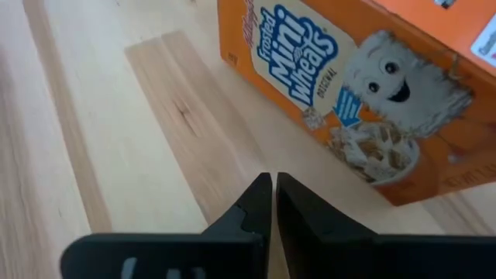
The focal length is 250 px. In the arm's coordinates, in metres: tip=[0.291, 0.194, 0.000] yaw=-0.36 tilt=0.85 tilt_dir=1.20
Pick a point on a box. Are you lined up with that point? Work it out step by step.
Box: at (349, 85)
Where the gripper would land if lowered straight down: (272, 190)
Error right in the picture ≈ 0.024 m
Error up in the picture ≈ 0.023 m
Picture right, in the arm's axes = (cos(yaw), sin(yaw)) = (cos(-0.36), sin(-0.36)) = (0.936, -0.352)
Picture up, in the arm's axes = (-sin(yaw), cos(yaw)) = (0.352, 0.936)
Move = error right × picture right + error up × picture up = 0.024 × (0.936, -0.352) + 0.023 × (0.352, 0.936) = (0.031, 0.013) m
New position = tip + move = (0.291, 0.194) + (0.031, 0.013) = (0.322, 0.207) m
Distance to move = √(0.031² + 0.013²) = 0.034 m
Lined up (within 0.02 m)? 0.034 ≥ 0.02, so no
